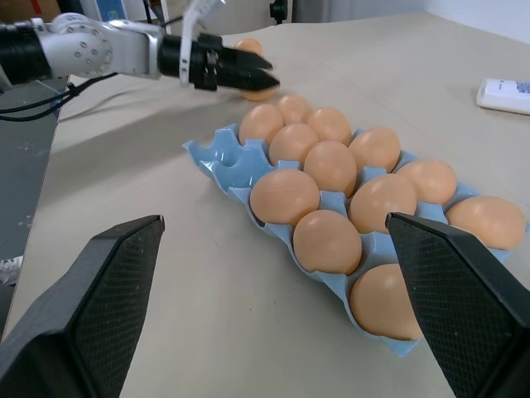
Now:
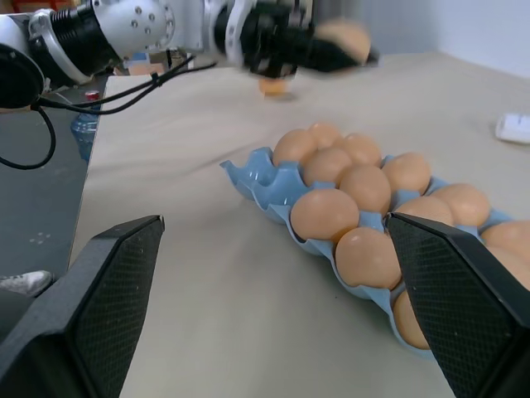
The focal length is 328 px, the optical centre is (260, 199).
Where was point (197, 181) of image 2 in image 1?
[163, 162]
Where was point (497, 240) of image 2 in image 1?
[461, 217]
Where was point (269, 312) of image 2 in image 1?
[227, 299]
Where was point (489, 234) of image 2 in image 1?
[453, 211]
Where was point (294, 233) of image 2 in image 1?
[254, 216]
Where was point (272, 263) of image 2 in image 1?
[235, 247]
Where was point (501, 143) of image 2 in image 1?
[481, 110]
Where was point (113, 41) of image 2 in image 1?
moved
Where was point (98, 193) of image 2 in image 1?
[59, 180]
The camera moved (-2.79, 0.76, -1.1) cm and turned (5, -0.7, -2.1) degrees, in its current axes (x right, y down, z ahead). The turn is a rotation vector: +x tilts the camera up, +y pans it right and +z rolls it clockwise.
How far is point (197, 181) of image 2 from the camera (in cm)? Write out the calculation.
In image 1: (163, 162)
Lens distortion: small
Corrected for the turn = (163, 162) rotated by (-5, 0.7, 2.1) degrees = (169, 187)
Disparity in x = 169 - 197 = -28 px
Pixels from centre = 169 - 260 = -91 px
Depth = (focal length × move right - pixels from centre × move ahead) / disparity = (328 × (-2.79) - (-91) × (-1.1)) / (-28) = (-915.12 - 100.1) / (-28) = -1015.22 / (-28) = 36.3 cm
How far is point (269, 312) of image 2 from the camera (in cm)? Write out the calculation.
In image 1: (227, 299)
Lens distortion: small
Corrected for the turn = (227, 299) rotated by (-5, 0.7, 2.1) degrees = (226, 330)
Disparity in x = 226 - 269 = -43 px
Pixels from centre = 226 - 260 = -34 px
Depth = (focal length × move right - pixels from centre × move ahead) / disparity = (328 × (-2.79) - (-34) × (-1.1)) / (-43) = (-915.12 - 37.4) / (-43) = -952.52 / (-43) = 22.2 cm
